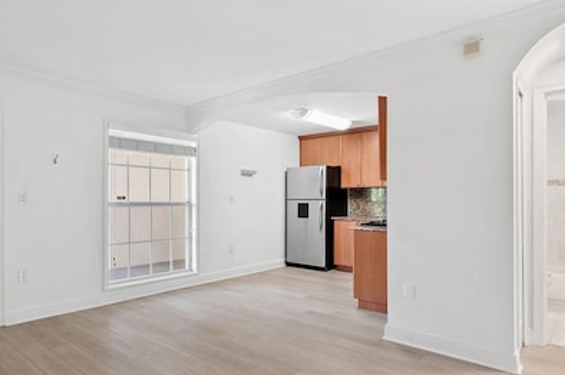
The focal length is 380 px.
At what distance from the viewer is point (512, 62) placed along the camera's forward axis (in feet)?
9.80

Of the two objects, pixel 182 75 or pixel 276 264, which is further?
pixel 276 264

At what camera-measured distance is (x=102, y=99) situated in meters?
4.24

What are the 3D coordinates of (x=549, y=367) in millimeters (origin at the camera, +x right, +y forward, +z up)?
(1899, 2965, -1314)

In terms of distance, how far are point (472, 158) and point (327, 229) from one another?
3859mm

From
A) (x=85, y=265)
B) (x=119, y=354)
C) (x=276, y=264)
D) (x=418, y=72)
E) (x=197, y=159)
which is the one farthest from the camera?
(x=276, y=264)

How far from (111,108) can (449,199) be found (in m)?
3.66

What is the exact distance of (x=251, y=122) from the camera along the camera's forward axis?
6.16m

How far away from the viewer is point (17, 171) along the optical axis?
349 cm

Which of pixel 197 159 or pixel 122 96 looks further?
pixel 197 159

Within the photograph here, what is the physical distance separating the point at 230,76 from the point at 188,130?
1.49 meters

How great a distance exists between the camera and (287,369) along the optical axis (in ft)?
8.81

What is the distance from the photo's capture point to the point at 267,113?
18.3ft

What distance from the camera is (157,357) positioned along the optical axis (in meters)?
2.77

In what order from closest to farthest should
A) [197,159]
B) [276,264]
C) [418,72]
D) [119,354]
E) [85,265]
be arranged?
[119,354]
[418,72]
[85,265]
[197,159]
[276,264]

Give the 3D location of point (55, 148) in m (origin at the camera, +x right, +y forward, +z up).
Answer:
(-2.44, 3.80, 0.42)

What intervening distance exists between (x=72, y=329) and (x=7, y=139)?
1951 millimetres

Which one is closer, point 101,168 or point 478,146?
point 478,146

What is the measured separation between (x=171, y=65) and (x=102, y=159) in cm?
145

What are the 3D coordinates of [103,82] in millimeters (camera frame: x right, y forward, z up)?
(-1977, 4026, 1151)

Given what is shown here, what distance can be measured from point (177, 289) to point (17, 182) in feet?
7.80

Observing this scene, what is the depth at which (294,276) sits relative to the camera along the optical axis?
609cm

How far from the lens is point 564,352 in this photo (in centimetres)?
326
